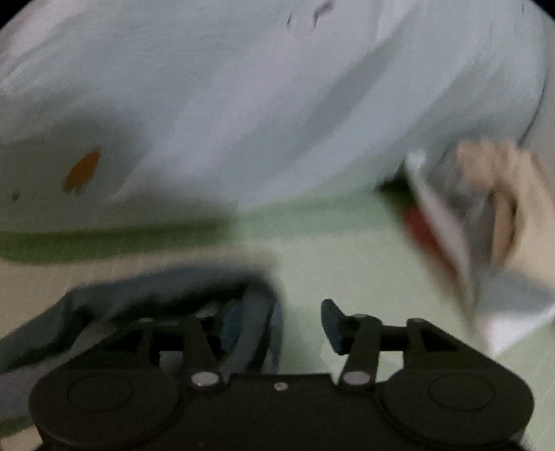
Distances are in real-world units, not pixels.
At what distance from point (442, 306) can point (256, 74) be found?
337 mm

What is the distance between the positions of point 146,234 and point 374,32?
1.253 ft

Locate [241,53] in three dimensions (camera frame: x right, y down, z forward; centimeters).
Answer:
(-3.9, -17.2, 18.8)

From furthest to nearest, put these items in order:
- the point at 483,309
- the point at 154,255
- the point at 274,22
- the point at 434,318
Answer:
the point at 154,255 → the point at 434,318 → the point at 483,309 → the point at 274,22

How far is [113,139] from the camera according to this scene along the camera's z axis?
20.8 centimetres

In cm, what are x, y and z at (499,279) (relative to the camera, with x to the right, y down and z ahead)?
(24.7, 4.3, 21.9)

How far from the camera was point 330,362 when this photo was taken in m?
0.22

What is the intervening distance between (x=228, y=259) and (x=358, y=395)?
280 mm

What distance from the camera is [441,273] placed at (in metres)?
0.32

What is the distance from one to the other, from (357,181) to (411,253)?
0.14 metres

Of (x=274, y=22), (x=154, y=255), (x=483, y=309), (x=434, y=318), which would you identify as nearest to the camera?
(x=274, y=22)

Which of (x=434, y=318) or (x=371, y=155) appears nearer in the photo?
(x=434, y=318)

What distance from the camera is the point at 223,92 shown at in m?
0.21

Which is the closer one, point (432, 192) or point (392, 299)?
point (392, 299)

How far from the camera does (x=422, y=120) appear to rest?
0.28 metres

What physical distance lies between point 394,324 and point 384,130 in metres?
0.23

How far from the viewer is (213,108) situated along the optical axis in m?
0.22

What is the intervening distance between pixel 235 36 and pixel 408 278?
340mm

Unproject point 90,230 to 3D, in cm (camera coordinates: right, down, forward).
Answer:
(-29.5, -1.7, 31.4)

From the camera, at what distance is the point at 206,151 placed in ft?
0.83

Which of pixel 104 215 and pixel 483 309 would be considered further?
pixel 104 215

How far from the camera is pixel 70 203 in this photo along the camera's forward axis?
0.819ft

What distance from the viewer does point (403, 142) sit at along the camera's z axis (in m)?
0.32
